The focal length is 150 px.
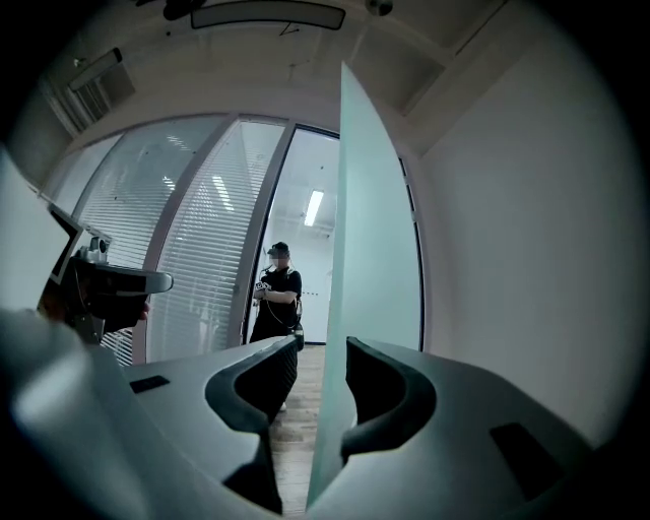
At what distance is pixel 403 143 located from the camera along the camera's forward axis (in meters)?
1.140

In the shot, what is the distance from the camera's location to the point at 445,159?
0.866m

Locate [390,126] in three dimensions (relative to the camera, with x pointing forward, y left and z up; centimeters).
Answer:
(121.0, -72.2, 138.5)

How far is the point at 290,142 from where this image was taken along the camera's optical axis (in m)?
0.850

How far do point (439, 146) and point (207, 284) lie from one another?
1.822m

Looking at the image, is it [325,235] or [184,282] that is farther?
[325,235]

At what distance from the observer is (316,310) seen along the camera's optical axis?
160.69 inches

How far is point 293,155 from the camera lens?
2.478 m

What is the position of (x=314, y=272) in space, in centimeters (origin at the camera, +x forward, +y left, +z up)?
(430.7, 19.4, -38.0)

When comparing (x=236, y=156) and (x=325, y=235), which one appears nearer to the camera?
(x=236, y=156)

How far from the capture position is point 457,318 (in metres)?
0.711

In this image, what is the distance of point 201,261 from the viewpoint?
1.758ft

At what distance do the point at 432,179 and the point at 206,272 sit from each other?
1.627 meters

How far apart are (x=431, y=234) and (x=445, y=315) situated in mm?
517

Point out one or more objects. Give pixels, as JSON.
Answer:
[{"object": "glass door", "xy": [378, 254]}]

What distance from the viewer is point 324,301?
13.766 ft

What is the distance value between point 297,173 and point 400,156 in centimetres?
234.0
